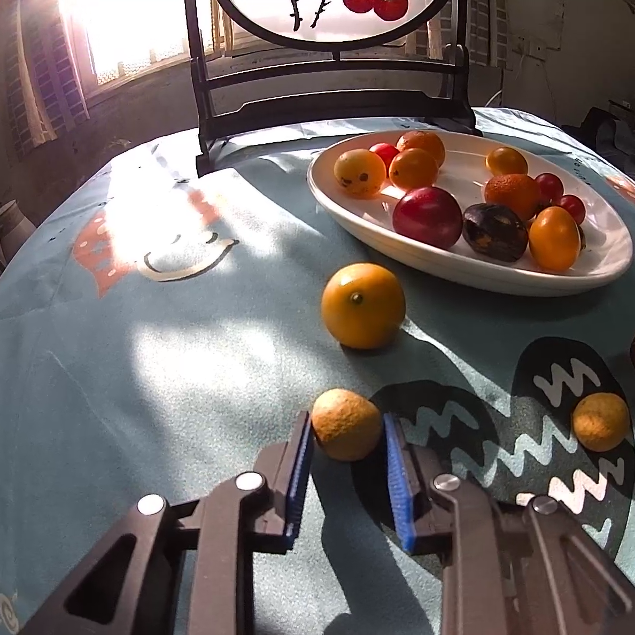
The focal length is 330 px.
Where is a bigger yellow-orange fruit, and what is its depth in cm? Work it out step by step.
Location: (362, 307)
Edges: (363, 263), (363, 349)
Span in the image = 349 − 263 = 86 px
Real span ≈ 3.6 cm
Depth = focal length × real span / span in the image = 330 × 3.6 / 86 = 13.8 cm
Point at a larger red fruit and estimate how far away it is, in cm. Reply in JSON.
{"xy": [427, 215], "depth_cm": 16.6}
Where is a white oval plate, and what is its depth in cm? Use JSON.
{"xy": [606, 256], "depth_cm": 17.7}
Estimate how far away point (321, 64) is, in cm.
30.1
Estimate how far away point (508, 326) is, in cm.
15.9
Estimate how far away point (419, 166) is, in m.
0.22
